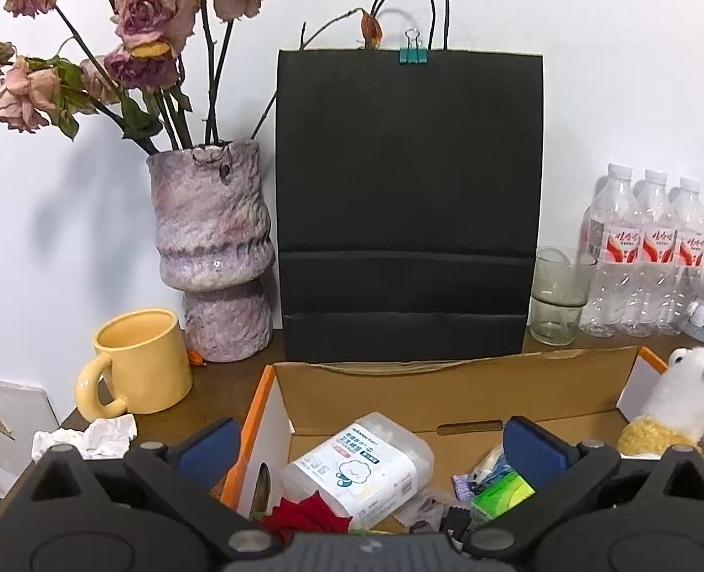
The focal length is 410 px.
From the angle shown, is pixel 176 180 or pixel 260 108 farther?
pixel 260 108

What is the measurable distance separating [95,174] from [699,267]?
887mm

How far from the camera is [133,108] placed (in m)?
0.362

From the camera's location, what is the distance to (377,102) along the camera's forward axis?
1.191 feet

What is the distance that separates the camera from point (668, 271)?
1.445ft

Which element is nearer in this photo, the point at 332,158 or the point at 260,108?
the point at 332,158

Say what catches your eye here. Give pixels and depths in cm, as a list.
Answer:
- yellow mug [140,360]: 35.1 cm
- vase [212,252]: 40.6 cm
- black paper bag [408,197]: 38.6 cm
- cardboard box [430,396]: 32.5 cm

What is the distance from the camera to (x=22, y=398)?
677mm

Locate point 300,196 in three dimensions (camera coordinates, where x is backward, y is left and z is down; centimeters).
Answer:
(-39.1, 5.0, -8.6)

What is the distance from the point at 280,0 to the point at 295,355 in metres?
0.431

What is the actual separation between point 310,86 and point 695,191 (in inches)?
20.31

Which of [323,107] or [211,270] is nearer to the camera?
[323,107]

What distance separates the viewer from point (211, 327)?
0.448m

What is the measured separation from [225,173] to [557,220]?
1.339ft

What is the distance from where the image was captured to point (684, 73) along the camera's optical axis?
1.268 feet

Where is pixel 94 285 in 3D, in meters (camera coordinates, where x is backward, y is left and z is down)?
(-0.574, 0.414, -0.009)

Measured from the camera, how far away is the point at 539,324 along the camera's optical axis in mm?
482

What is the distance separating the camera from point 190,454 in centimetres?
10.3
